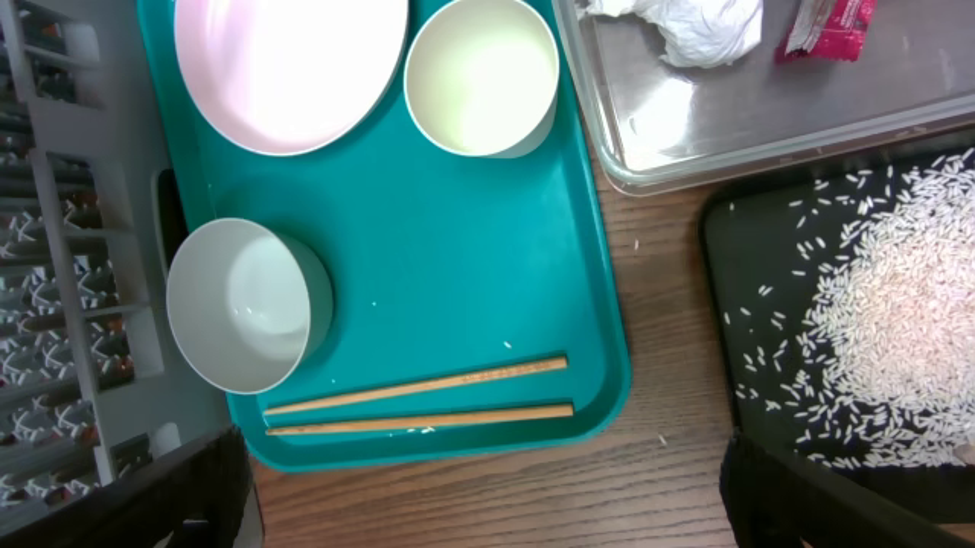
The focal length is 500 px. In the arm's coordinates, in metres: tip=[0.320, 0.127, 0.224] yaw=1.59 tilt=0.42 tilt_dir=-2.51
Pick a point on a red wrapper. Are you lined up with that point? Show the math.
Red wrapper: at (827, 35)
Where the gripper would land: (574, 295)
Gap right in the image ≈ 0.119 m
Gap up in the image ≈ 0.134 m
Image right, in the arm's axes = (cos(yaw), sin(yaw)) = (cos(1.59), sin(1.59)) = (-0.019, 1.000)
Image up, in the arm's axes = (-sin(yaw), cos(yaw)) = (-1.000, -0.019)
Move = gap right × image right + gap up × image up = 0.119 × (-0.019, 1.000) + 0.134 × (-1.000, -0.019) = (-0.136, 0.116) m
Goal = tip + move = (0.320, 0.127) + (-0.136, 0.116) = (0.184, 0.243) m
Distance to move = √((-0.136)² + 0.116²) = 0.179 m
Lined up (within 0.02 m)? 0.179 ≥ 0.02, so no
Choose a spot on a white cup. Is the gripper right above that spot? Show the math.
White cup: at (482, 60)
Where the gripper would land: (574, 295)
Gap right in the image ≈ -0.041 m
Gap up in the image ≈ 0.125 m
Image right, in the arm's axes = (cos(yaw), sin(yaw)) = (cos(1.59), sin(1.59)) = (-0.019, 1.000)
Image up, in the arm's axes = (-sin(yaw), cos(yaw)) = (-1.000, -0.019)
Move = gap right × image right + gap up × image up = -0.041 × (-0.019, 1.000) + 0.125 × (-1.000, -0.019) = (-0.124, -0.043) m
Goal = tip + move = (0.320, 0.127) + (-0.124, -0.043) = (0.196, 0.084) m
Distance to move = √((-0.124)² + (-0.043)²) = 0.131 m
Lined up (within 0.02 m)? 0.131 ≥ 0.02, so no
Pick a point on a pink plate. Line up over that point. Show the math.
Pink plate: at (290, 61)
Where the gripper would land: (574, 295)
Gap right in the image ≈ -0.204 m
Gap up in the image ≈ 0.163 m
Image right, in the arm's axes = (cos(yaw), sin(yaw)) = (cos(1.59), sin(1.59)) = (-0.019, 1.000)
Image up, in the arm's axes = (-sin(yaw), cos(yaw)) = (-1.000, -0.019)
Move = gap right × image right + gap up × image up = -0.204 × (-0.019, 1.000) + 0.163 × (-1.000, -0.019) = (-0.159, -0.207) m
Goal = tip + move = (0.320, 0.127) + (-0.159, -0.207) = (0.161, -0.080) m
Distance to move = √((-0.159)² + (-0.207)²) = 0.261 m
Lined up before the move (within 0.02 m)? 0.261 ≥ 0.02, so no
